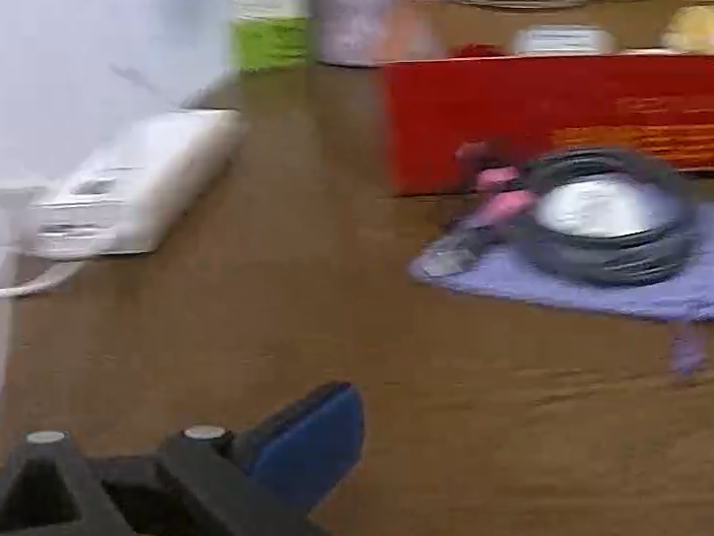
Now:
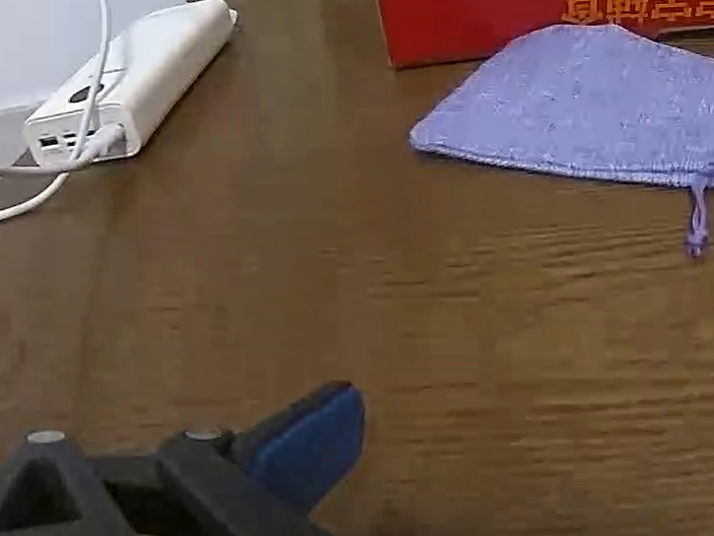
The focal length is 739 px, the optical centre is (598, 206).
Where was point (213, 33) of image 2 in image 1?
[226, 143]
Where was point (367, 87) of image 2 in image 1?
[364, 210]
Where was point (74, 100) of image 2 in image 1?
[86, 191]
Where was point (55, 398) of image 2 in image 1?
hidden
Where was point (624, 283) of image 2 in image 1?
[607, 403]
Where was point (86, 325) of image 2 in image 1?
[90, 409]
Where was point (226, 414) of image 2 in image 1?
hidden
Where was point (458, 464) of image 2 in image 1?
out of view
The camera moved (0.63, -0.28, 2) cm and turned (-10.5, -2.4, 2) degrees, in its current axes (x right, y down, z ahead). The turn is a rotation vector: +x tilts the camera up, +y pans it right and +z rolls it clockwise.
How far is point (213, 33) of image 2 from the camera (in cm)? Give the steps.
In image 1: (226, 143)
Lens distortion: too large to triangulate
Depth by eye ≈ 37.3 cm
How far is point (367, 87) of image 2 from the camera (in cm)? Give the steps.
In image 1: (364, 210)
Lens distortion: too large to triangulate
Depth by eye ≈ 33.0 cm
